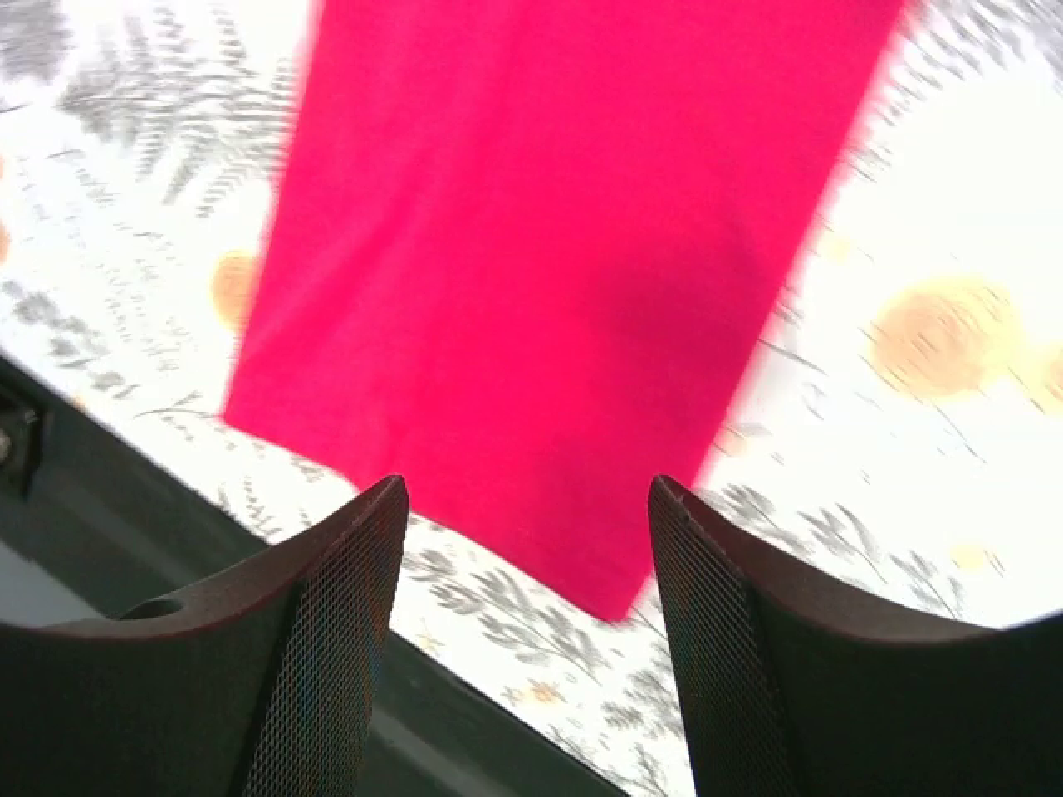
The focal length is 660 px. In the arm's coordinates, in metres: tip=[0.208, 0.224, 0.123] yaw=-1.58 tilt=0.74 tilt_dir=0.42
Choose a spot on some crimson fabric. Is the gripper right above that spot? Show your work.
Crimson fabric: pixel (548, 200)
Where the gripper would land: (632, 398)
Offset right in the picture: about -0.032 m
Offset up in the picture: about 0.074 m
Picture right, in the arm's axes = (cos(yaw), sin(yaw)) = (cos(-1.58), sin(-1.58)) = (-0.009, -1.000)
Picture up, in the arm's axes = (-sin(yaw), cos(yaw)) = (1.000, -0.009)
Move = offset right * picture right + offset up * picture up = -0.032 * (-0.009, -1.000) + 0.074 * (1.000, -0.009) = (0.074, 0.031) m
Target = tip + move = (0.208, 0.224) + (0.074, 0.031) = (0.282, 0.255) m
Distance to move = sqrt(0.074^2 + 0.031^2) = 0.080 m
Lined up (within 0.02 m)? 0.080 >= 0.02, so no
